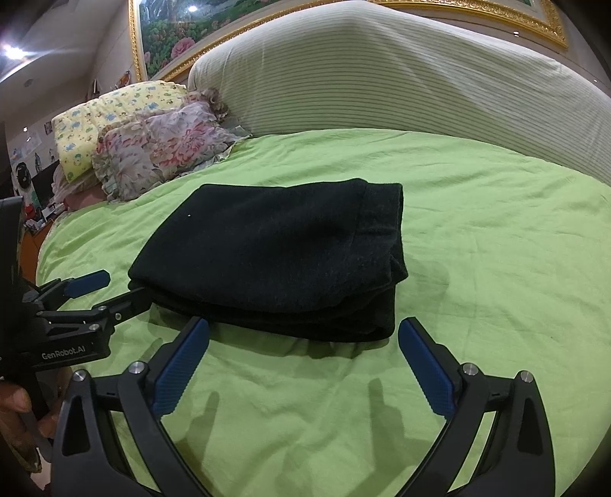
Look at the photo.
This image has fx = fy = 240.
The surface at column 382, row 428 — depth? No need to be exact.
97 mm
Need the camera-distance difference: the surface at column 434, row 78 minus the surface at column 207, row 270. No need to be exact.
134 mm
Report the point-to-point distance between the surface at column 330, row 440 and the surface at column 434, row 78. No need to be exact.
528 mm
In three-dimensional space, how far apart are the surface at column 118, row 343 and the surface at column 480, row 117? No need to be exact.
629 mm
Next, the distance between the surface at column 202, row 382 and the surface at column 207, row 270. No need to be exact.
84 mm
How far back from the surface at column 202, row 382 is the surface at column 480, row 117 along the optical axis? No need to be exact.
155 mm
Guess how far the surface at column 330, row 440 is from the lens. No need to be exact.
99 mm
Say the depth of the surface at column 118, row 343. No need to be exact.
158 mm
